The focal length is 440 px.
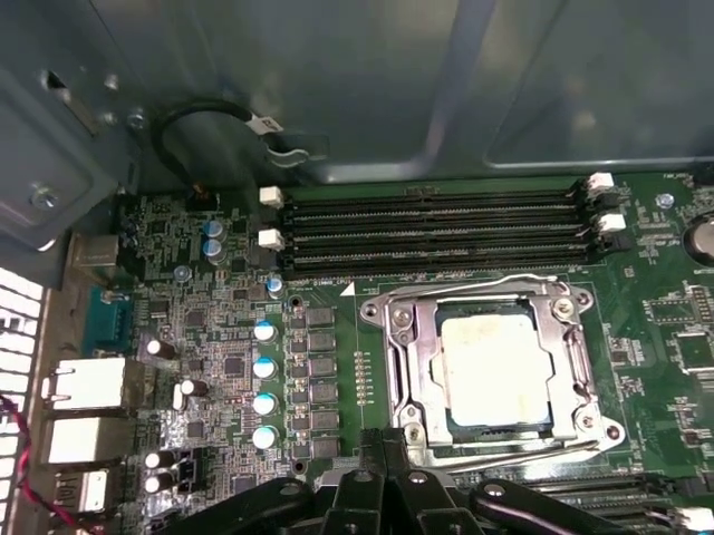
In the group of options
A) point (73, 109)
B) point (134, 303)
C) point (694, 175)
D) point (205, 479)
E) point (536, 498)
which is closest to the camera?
point (536, 498)

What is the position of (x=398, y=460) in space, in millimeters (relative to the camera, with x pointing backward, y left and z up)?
(-123, -12, -52)

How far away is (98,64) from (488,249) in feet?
0.543

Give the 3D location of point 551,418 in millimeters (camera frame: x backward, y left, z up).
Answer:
(-176, -78, -58)

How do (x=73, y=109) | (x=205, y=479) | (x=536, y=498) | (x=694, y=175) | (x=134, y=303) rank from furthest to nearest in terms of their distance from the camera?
(x=694, y=175) → (x=134, y=303) → (x=205, y=479) → (x=73, y=109) → (x=536, y=498)

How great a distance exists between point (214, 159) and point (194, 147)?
1.1cm

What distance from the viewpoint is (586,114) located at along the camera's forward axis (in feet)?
0.585

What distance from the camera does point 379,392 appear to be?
183mm

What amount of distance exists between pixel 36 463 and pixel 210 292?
0.085 meters

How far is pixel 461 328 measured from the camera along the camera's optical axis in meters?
0.185

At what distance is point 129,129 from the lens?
0.532 feet

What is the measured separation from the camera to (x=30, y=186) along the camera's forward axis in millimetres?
127

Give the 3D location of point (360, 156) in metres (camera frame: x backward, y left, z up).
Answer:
(-0.202, -0.002, 0.053)

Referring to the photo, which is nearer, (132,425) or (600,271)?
(132,425)

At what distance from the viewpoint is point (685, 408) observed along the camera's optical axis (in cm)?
18.4

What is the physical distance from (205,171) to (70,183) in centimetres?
6.4

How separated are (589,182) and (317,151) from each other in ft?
0.408

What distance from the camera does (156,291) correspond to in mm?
196

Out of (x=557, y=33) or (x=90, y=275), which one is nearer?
(x=557, y=33)

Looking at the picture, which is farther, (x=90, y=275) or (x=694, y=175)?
(x=694, y=175)

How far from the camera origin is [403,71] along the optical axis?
0.153 metres

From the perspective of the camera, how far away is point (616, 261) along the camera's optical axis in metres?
0.205

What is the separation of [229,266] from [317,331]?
1.99 inches
